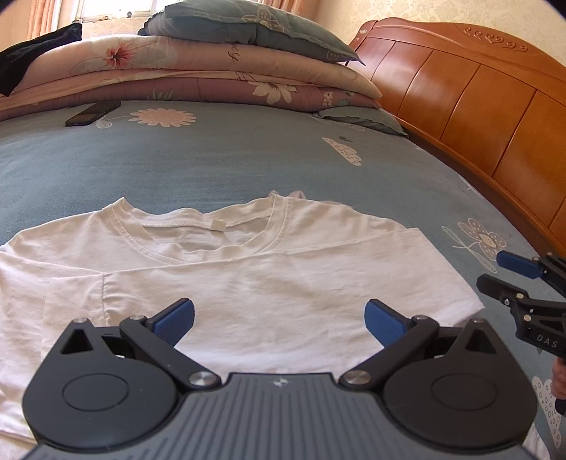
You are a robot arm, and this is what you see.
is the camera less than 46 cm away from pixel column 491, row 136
No
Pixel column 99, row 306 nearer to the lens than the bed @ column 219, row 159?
Yes
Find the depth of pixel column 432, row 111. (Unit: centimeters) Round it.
83 cm
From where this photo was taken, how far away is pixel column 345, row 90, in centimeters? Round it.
82 cm
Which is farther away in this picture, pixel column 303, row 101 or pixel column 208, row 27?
Pixel column 303, row 101
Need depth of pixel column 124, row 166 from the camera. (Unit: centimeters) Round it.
30 cm
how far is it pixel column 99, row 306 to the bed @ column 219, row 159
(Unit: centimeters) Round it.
28 cm
